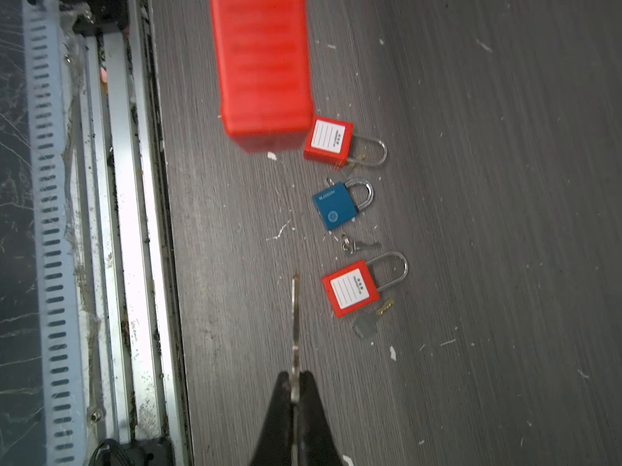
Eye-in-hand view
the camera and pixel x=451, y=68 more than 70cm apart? No.
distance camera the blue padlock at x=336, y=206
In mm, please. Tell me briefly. The blue padlock at x=336, y=206 is at a depth of 268mm.
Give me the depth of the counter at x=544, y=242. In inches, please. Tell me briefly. The distance from the camera to the counter at x=544, y=242 is 11.5in.
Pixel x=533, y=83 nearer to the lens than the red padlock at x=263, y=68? No.
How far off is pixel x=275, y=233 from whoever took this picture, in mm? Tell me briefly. Pixel x=275, y=233 sits 275mm from the camera.
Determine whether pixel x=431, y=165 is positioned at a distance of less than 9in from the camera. No.
